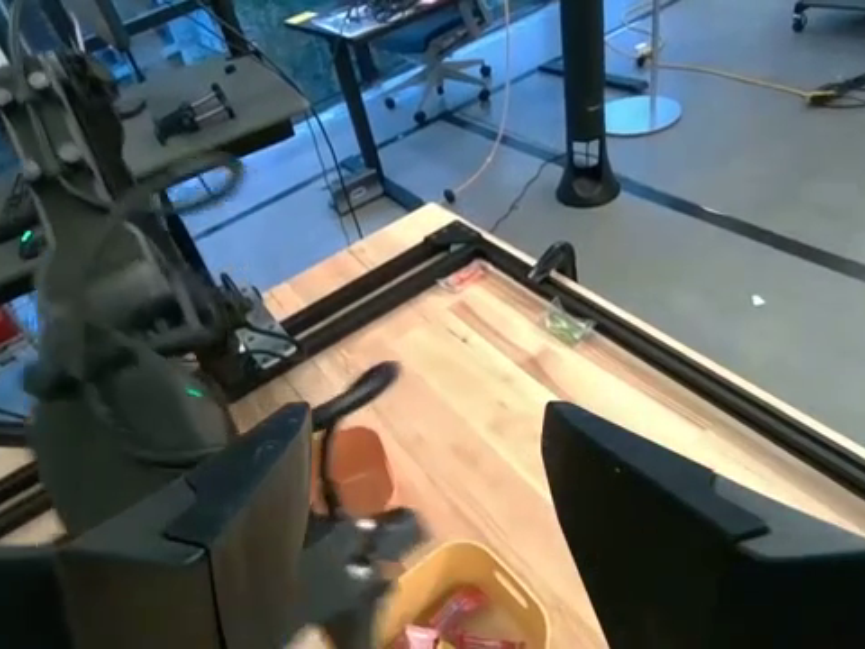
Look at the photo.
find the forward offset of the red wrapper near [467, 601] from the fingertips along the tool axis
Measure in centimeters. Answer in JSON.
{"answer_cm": 25.4}
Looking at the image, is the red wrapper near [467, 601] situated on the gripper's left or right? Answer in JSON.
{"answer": "right"}
